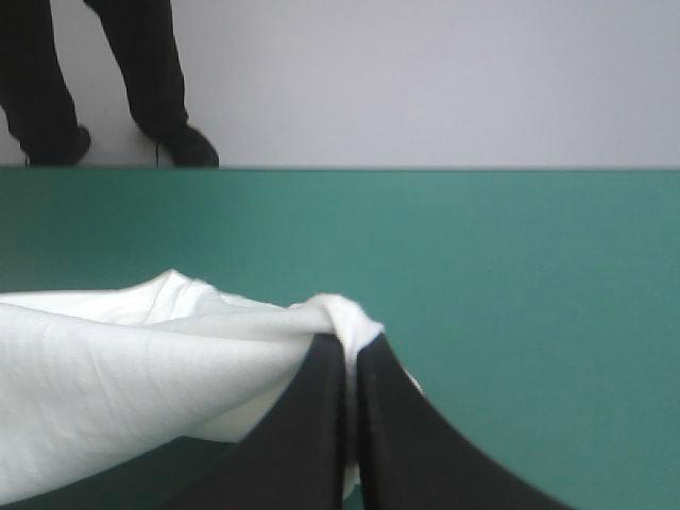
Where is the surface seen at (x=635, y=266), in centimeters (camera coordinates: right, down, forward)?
(25.8, 3.1, 46.1)

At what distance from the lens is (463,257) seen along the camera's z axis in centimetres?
45.7

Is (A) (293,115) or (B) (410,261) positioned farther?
(A) (293,115)

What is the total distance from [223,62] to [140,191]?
71.1 cm

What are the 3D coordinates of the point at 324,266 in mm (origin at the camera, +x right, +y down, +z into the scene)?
(-12, 31, 449)

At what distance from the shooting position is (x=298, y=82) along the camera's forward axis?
1094 millimetres

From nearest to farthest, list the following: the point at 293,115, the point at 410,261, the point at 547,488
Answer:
the point at 547,488, the point at 410,261, the point at 293,115

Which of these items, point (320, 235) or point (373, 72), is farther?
point (373, 72)

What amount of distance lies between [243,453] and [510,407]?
352 millimetres

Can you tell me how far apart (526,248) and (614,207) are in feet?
0.339

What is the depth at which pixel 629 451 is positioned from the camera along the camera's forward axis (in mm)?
374

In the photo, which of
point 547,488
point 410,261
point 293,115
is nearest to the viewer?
point 547,488

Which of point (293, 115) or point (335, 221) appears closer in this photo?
point (335, 221)

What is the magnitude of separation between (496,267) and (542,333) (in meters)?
0.066

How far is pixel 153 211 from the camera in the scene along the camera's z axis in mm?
475

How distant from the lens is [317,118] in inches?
41.27

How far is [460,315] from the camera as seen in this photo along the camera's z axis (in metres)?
0.424

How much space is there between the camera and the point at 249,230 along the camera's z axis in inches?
18.39

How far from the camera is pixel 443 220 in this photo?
478 mm

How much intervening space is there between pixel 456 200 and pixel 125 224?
30.0 centimetres

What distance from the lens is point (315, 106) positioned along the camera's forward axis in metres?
1.063

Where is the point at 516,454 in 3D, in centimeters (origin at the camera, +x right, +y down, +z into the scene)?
(12.2, 15.4, 36.4)

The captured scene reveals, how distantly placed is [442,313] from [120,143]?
2.836 ft
